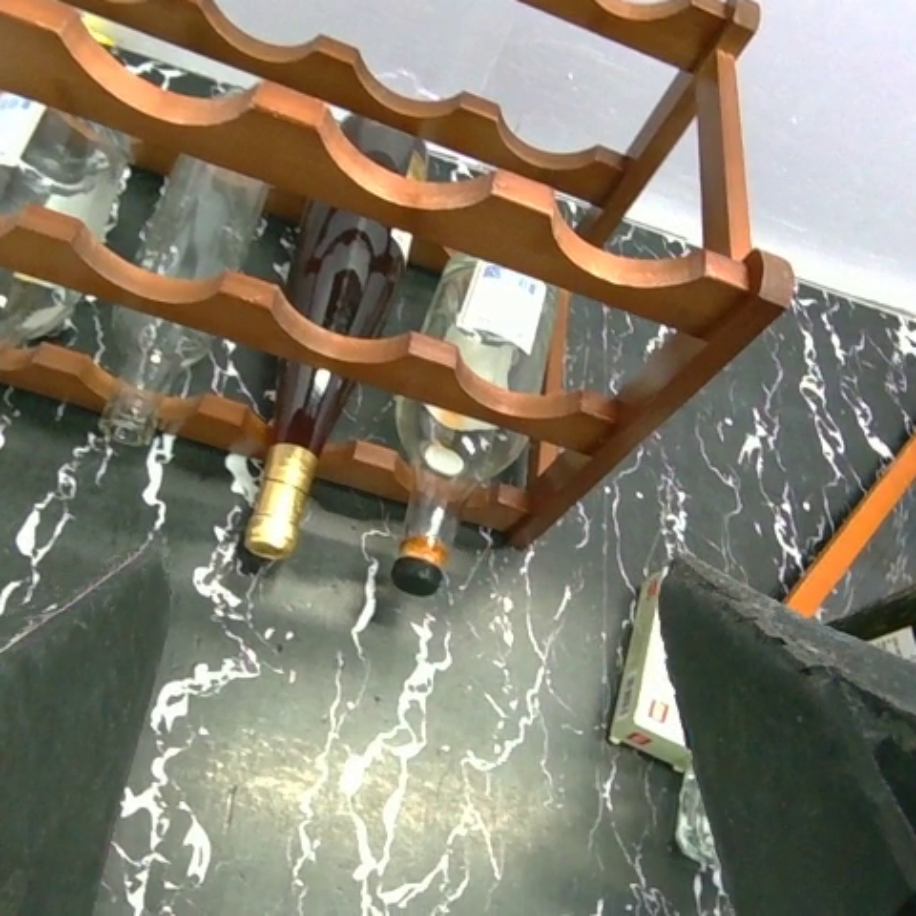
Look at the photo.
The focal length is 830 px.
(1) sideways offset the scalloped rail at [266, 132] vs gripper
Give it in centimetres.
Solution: Left: 5.7 cm.
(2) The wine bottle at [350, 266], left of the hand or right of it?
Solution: Left.
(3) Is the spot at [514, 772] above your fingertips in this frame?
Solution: No.
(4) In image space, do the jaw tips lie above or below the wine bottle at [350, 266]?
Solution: Below.
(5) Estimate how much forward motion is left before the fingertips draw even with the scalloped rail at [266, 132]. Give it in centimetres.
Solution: Around 21.5 cm.
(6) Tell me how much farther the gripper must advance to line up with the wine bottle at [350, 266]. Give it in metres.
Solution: Around 0.359 m.
